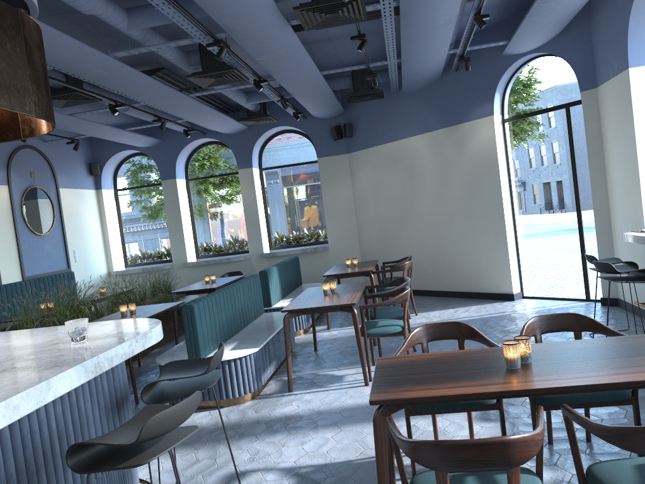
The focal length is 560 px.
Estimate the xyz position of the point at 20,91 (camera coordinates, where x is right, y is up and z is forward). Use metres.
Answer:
(-1.38, 0.69, 2.55)

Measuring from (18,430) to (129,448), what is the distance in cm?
45

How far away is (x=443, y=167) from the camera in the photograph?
8812 mm

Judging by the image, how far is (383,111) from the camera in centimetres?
973

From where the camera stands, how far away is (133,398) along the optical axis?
18.3 feet

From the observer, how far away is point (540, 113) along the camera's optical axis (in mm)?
7584

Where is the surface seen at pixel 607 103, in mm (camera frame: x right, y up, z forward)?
(3306, 1611, 6478)

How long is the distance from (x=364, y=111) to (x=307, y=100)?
5.57 ft

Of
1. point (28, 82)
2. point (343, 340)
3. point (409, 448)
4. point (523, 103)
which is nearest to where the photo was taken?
point (409, 448)

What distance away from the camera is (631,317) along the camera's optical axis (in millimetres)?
6242

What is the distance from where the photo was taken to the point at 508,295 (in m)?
8.14

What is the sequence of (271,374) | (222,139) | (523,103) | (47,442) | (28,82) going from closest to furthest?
(47,442) → (28,82) → (271,374) → (523,103) → (222,139)

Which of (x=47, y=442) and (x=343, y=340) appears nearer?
(x=47, y=442)

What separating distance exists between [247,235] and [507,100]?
5.47 m

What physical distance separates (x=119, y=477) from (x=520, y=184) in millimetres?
6750

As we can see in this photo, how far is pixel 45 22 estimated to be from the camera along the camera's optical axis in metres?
5.75

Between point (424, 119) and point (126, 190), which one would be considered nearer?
point (424, 119)

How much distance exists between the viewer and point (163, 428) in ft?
6.55

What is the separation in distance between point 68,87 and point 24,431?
231 inches

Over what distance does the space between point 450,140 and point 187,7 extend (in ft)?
15.6

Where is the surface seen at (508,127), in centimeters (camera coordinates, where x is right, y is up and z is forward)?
(267, 165, 804)

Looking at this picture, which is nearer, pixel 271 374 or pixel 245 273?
pixel 271 374

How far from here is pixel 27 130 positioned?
310 cm
